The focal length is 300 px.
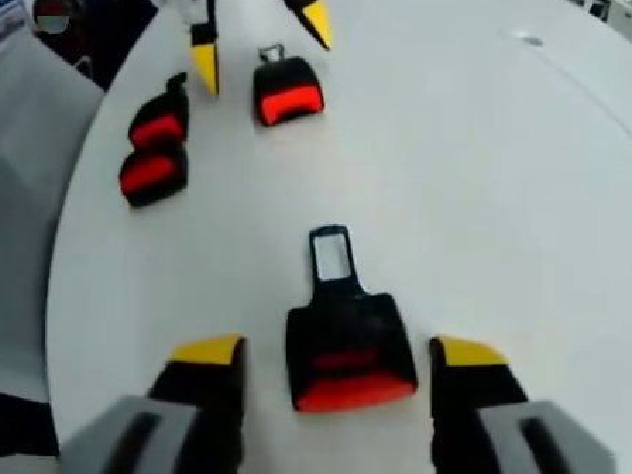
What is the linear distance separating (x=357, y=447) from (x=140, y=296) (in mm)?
149

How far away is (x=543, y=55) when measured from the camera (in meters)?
0.241

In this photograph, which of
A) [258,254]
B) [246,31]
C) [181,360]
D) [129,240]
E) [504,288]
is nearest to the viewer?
[181,360]

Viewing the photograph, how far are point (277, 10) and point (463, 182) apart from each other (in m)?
0.435

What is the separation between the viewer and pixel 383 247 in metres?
0.155

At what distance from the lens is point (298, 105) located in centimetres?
20.1

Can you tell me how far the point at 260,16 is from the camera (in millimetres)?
381

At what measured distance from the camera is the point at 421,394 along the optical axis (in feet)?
0.379

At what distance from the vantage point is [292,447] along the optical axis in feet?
0.367

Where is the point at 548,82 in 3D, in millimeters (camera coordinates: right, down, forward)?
(247, -158, 212)

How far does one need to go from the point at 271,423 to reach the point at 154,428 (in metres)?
0.079

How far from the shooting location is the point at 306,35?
0.304 meters

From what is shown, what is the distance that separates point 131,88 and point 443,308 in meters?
0.446

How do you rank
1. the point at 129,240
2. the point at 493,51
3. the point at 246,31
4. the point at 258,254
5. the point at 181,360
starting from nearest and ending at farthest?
the point at 181,360, the point at 258,254, the point at 129,240, the point at 493,51, the point at 246,31

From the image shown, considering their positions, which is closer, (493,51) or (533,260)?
(533,260)

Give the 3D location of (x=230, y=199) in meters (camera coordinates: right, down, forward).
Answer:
(-0.055, -0.024, 0.187)

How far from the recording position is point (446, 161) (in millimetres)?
176

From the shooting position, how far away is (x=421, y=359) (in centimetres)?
12.4

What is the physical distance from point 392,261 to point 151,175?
165 mm

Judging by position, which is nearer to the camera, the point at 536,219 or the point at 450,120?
the point at 536,219

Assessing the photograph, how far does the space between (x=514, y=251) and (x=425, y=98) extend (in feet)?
0.471

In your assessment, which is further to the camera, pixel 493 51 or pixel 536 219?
pixel 493 51

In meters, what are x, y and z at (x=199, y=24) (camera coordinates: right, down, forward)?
(-0.104, -0.182, 0.196)
